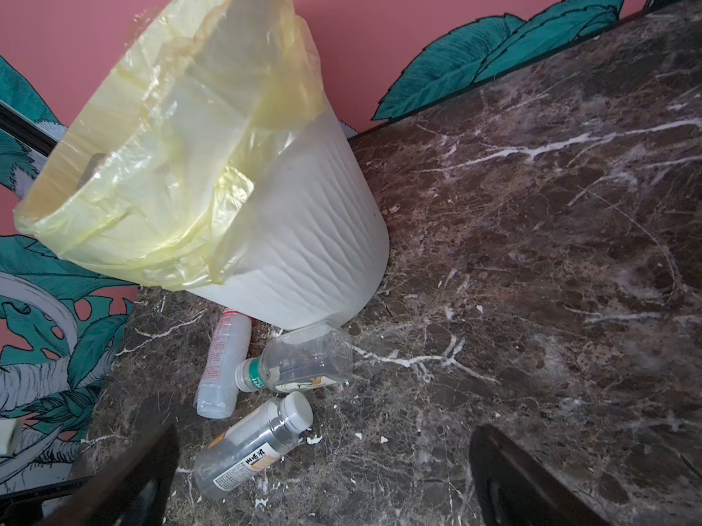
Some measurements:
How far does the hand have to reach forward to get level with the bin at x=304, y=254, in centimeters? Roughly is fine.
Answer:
18 centimeters
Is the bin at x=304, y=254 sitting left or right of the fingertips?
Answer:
left
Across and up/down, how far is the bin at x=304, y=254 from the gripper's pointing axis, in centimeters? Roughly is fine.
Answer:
2 centimeters left, 2 centimeters down
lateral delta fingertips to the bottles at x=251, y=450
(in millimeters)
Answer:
78 millimeters left
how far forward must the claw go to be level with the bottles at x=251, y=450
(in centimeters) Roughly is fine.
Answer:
15 centimeters
